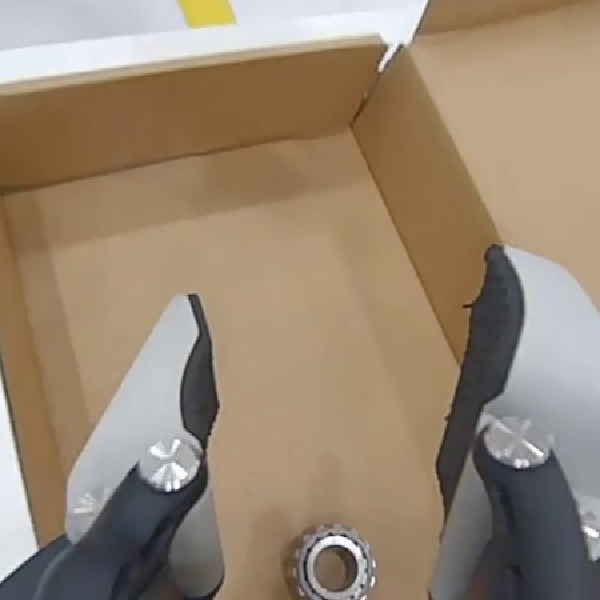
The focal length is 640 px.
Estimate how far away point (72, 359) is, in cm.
29.7
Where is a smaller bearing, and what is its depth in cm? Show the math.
Location: (330, 574)
Endpoints: (288, 570), (375, 570)
Size in pixels = 375 − 288 = 87 px
Physical size ≈ 3.7 cm
Distance = focal length × physical size / size in pixels = 640 × 3.7 / 87 = 27.2 cm
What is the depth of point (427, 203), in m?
0.33
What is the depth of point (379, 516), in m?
0.29
